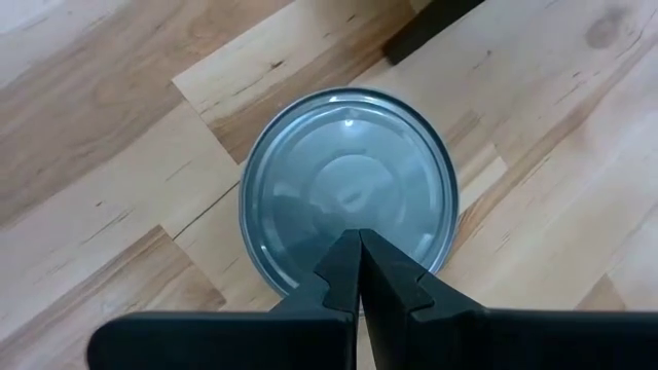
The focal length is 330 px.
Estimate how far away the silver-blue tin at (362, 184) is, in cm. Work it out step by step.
Actual span ≈ 8.7 cm
Edge pixels: (239, 206), (453, 168)
Span in the image = √((453 - 239)² + (206 - 168)²) = 217 px
Distance = focal length × actual span / span in the image = 330 × 8.7 / 217 = 13.2 cm
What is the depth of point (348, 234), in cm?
10.1
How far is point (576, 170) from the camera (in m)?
0.192
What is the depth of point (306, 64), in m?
0.149
